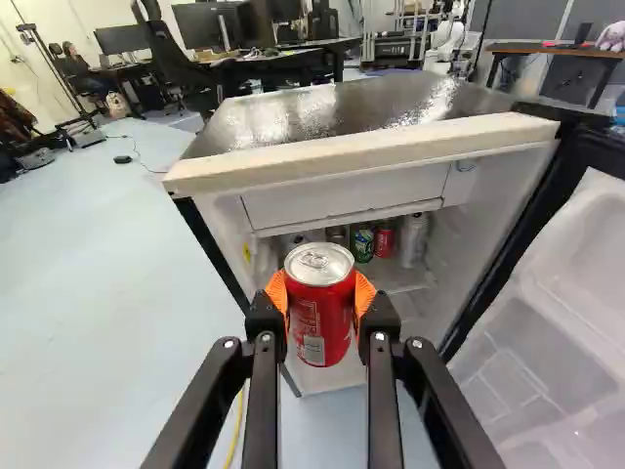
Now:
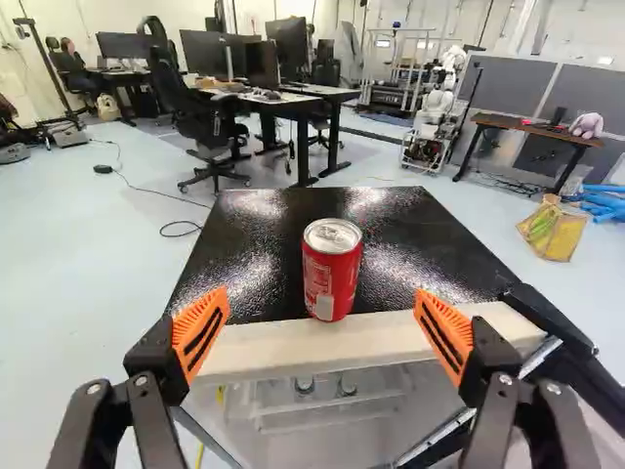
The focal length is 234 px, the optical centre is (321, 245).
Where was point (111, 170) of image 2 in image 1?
[131, 159]
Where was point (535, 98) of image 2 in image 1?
[555, 17]
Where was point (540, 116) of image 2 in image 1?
[563, 37]
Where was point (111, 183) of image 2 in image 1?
[133, 170]
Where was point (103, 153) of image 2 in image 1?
[120, 146]
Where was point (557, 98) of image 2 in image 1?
[578, 13]
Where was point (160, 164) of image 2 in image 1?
[174, 148]
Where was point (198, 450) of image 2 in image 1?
hidden
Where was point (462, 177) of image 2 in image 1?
hidden
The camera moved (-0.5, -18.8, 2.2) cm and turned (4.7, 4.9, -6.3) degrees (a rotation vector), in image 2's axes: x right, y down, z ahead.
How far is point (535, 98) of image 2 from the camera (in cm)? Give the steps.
Match in image 1: (555, 17)
Lens distortion: too large to triangulate
Depth by eye ≈ 235.1 cm
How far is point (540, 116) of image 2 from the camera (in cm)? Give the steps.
Match in image 1: (563, 37)
Lens distortion: too large to triangulate
Depth by eye ≈ 239.1 cm
